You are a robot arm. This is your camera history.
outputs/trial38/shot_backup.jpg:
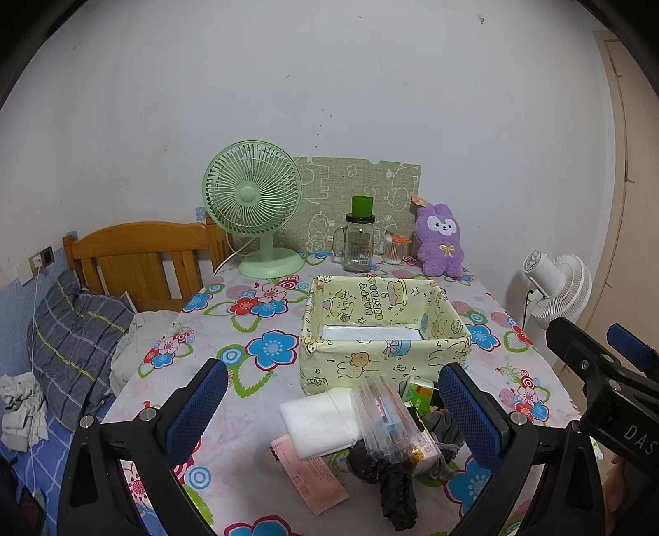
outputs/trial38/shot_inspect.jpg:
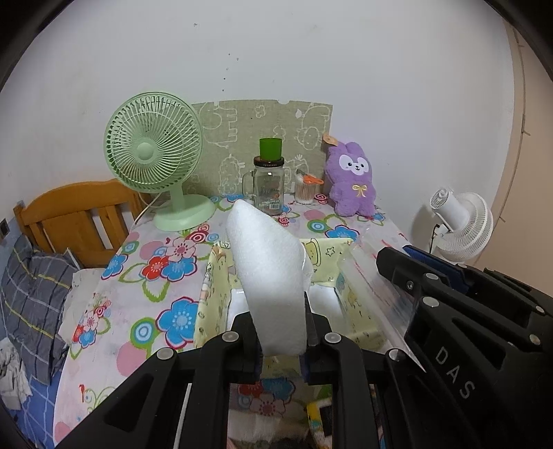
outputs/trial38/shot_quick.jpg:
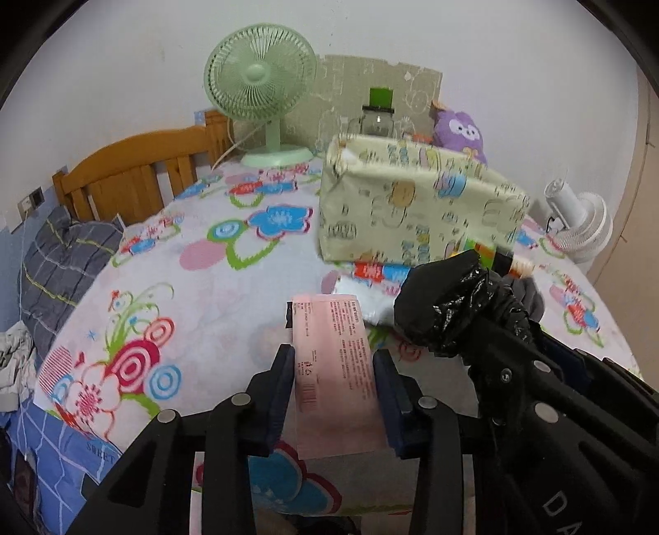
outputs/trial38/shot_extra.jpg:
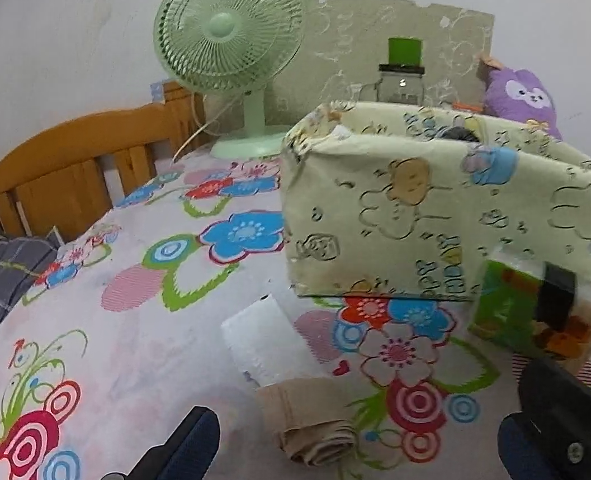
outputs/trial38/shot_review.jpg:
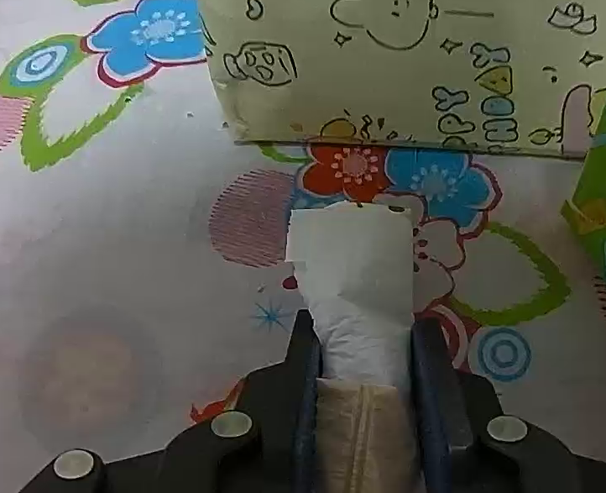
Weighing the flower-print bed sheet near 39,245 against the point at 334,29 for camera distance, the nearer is the point at 334,29.
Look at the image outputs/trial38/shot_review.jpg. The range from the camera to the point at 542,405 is 12.0 centimeters.
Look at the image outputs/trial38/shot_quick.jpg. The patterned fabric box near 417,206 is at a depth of 18.8 centimeters.
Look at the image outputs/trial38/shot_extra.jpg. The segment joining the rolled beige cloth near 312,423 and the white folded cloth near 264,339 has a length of 5.5 centimeters.
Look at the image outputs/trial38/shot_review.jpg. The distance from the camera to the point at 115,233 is 16.4 centimeters.
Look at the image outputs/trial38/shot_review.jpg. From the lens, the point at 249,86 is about 15.8 centimeters away.
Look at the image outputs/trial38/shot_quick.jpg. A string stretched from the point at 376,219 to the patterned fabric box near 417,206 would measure 3.5 centimeters.
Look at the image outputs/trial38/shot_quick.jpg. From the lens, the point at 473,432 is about 6.3 centimeters away.
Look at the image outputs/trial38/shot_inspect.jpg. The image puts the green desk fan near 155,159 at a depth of 32.4 centimeters.
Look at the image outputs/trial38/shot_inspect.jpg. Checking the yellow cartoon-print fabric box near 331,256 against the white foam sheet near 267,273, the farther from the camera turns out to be the yellow cartoon-print fabric box.
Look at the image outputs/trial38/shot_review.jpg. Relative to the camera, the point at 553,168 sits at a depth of 16.7 centimeters.
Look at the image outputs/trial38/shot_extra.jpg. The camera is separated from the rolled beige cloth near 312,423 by 11.7 centimeters.
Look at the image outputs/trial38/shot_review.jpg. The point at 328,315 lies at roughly 11.3 centimeters from the camera.
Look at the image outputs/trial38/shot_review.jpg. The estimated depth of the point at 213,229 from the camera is 16.3 centimeters.
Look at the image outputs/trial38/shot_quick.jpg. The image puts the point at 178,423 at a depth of 6.1 centimeters.
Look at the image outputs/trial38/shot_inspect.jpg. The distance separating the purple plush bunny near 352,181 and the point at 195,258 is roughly 41.7 centimeters.
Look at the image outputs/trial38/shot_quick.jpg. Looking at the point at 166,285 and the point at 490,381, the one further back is the point at 166,285.
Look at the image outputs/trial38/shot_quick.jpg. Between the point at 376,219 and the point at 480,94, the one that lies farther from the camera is the point at 480,94.
